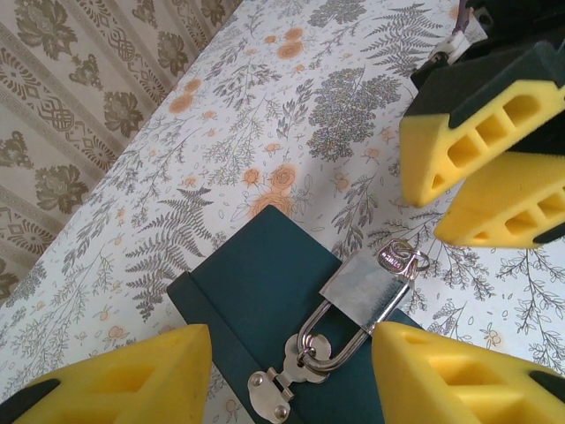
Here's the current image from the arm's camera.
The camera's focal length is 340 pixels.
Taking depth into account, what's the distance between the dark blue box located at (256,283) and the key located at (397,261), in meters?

0.069 m

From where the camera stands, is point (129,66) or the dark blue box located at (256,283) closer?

The dark blue box located at (256,283)

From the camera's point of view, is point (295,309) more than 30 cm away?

No

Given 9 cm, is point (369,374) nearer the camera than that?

No

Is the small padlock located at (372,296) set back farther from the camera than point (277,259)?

No

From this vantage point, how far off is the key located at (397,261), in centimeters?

15.4 cm

